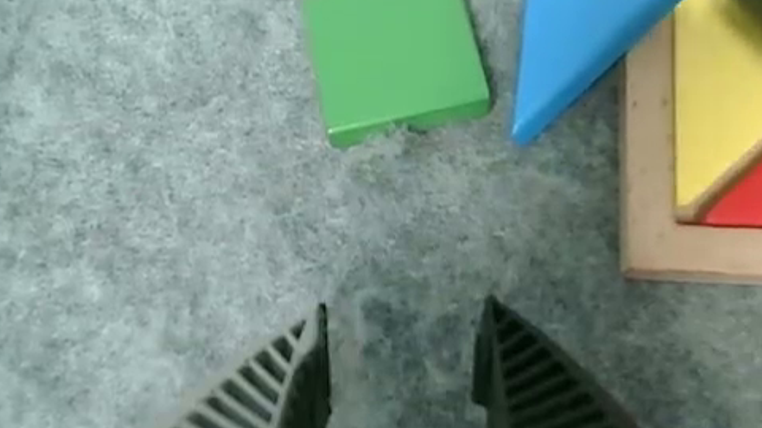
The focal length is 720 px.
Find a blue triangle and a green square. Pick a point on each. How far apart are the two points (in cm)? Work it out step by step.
Blue triangle: at (583, 22), depth ≈ 14.7 cm
Green square: at (392, 38), depth ≈ 15.5 cm
Gap across the image ≈ 3.9 cm
Depth gap = 15.5 - 14.7 = 0.8 cm
Total distance = √(gap across the image² + depth gap²) = √(3.9² + 0.8²) = 4.0 cm
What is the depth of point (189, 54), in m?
0.170
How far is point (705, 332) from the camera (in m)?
0.146
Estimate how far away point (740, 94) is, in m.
0.147
